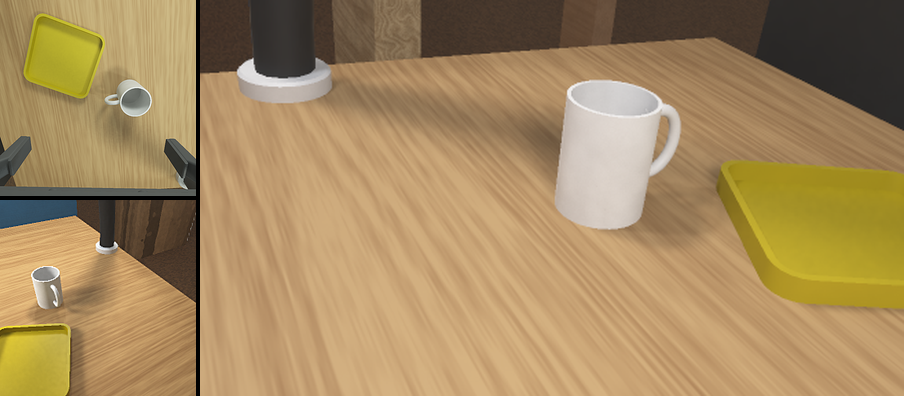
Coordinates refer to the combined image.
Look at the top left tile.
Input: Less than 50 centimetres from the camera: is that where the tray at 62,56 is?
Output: Yes.
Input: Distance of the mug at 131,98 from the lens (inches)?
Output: 17.4 inches.
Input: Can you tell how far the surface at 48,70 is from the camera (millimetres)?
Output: 426 millimetres.
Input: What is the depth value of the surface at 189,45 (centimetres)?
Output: 40.2 centimetres.
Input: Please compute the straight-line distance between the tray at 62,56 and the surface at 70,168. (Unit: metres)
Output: 0.372 metres.
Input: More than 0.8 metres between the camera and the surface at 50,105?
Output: No.
